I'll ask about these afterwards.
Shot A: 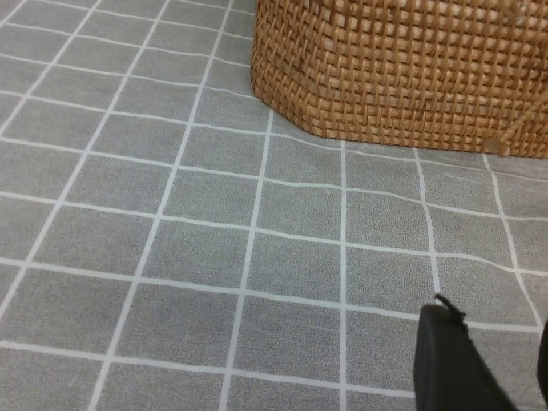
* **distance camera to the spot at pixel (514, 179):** 326 millimeters
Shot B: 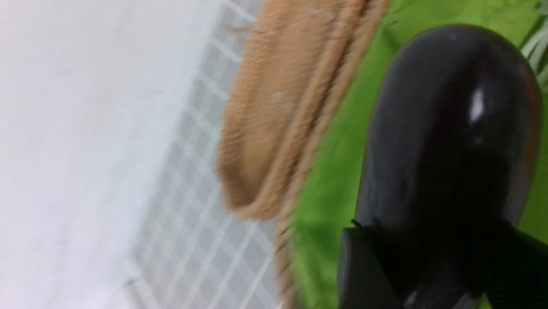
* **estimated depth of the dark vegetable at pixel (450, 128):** 93 millimeters
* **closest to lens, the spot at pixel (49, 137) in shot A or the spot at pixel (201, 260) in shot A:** The spot at pixel (201, 260) in shot A
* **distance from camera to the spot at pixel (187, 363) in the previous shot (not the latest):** 212 millimeters
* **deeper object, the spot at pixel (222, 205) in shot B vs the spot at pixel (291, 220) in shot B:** The spot at pixel (222, 205) in shot B
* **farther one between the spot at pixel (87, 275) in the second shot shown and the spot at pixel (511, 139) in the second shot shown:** The spot at pixel (87, 275) in the second shot shown
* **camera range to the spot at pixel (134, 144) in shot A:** 304 millimeters
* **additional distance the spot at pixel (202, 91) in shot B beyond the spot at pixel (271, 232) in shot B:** 102 millimeters
